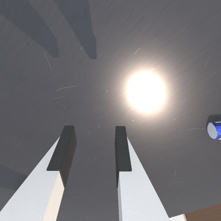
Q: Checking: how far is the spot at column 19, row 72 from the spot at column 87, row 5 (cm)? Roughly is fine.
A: 12 cm
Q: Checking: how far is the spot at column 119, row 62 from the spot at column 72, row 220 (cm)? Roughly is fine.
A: 51 cm
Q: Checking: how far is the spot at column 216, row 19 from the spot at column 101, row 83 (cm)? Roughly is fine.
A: 14 cm
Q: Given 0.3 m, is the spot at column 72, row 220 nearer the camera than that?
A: no
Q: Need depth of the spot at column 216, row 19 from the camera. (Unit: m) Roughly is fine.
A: 0.15 m
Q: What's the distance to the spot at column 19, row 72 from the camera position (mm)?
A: 181 mm
